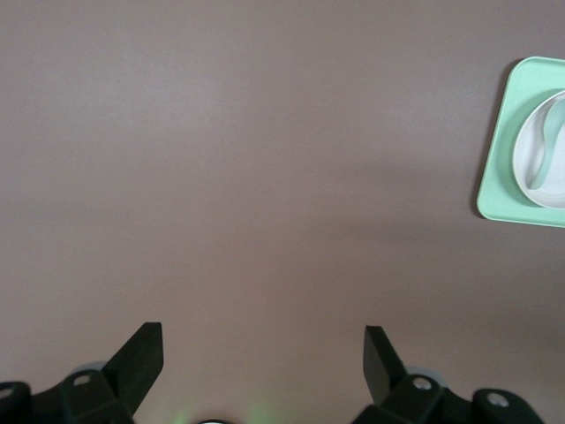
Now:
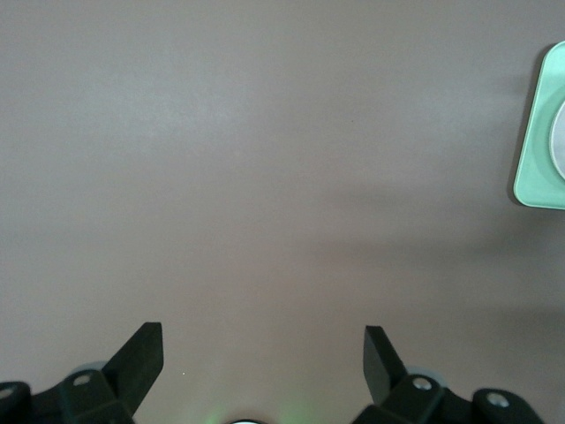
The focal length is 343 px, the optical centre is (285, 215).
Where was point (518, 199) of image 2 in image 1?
[481, 212]
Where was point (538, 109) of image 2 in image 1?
[503, 124]
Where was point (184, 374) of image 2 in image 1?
hidden
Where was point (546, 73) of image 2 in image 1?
[511, 88]
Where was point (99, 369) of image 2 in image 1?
on the gripper
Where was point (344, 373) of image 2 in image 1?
[310, 375]
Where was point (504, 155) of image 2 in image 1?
[469, 168]
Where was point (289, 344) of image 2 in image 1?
[256, 348]
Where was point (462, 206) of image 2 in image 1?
[426, 217]
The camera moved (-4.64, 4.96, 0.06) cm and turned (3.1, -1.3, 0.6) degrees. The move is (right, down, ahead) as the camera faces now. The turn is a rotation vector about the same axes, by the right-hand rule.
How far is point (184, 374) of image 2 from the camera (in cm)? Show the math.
Match in image 1: hidden, so can't triangulate
Depth by eye ≈ 66.0 cm
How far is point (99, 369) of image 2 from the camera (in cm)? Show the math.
Match in image 1: it moves with the camera, so can't triangulate
Depth by eye ≈ 11.4 cm
